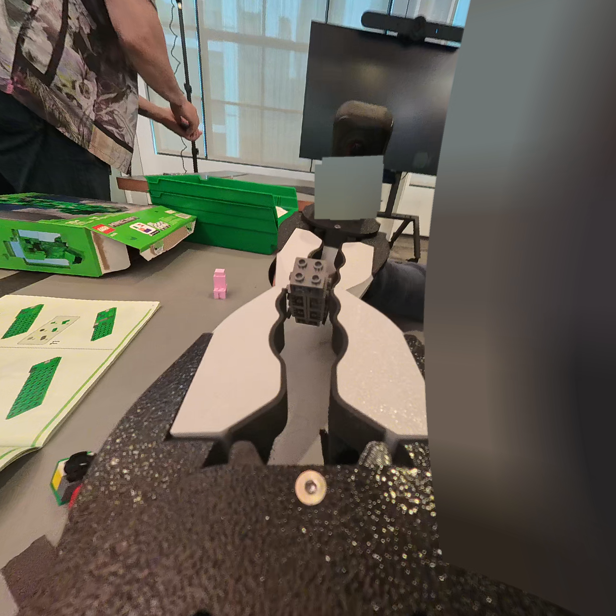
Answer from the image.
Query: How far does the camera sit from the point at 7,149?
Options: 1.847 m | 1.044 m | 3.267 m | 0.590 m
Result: 0.590 m
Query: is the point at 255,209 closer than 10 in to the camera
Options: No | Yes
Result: No
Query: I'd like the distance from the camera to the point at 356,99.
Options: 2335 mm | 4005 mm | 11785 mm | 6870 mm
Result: 2335 mm
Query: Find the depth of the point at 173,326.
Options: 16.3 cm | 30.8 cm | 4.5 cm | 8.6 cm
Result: 30.8 cm
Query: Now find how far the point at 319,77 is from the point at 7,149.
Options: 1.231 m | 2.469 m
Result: 2.469 m
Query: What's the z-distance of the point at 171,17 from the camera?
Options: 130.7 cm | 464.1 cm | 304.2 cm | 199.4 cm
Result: 304.2 cm
